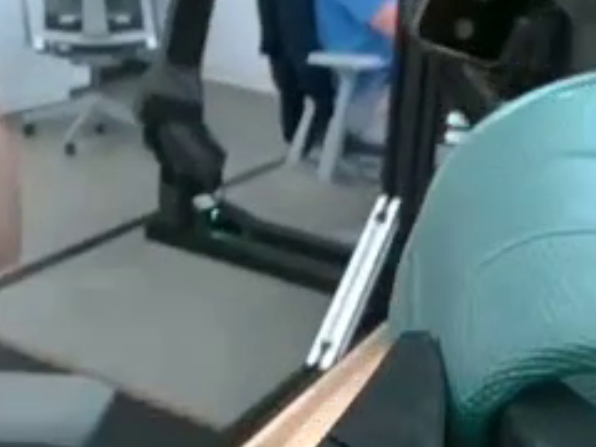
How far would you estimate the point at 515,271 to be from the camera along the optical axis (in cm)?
10.2

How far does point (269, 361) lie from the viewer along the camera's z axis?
2.218 ft

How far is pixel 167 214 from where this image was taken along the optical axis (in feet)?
2.720

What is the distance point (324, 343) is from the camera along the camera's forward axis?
2.111ft

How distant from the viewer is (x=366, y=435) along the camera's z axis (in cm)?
7.6

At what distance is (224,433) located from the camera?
0.587 meters

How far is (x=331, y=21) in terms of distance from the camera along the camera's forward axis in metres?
2.388

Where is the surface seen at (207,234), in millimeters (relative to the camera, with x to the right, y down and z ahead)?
(-87, 11, 822)

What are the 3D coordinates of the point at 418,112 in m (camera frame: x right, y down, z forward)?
(0.098, -0.089, 0.647)

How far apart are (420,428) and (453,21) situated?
0.902 ft

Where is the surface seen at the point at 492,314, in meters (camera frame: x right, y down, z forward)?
(0.024, 0.011, 0.098)

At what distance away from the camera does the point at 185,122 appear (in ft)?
2.566

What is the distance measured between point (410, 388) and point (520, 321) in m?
0.017

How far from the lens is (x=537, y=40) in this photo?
31.0 cm

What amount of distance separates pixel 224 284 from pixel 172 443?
0.248 m

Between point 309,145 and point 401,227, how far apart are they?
1899 mm
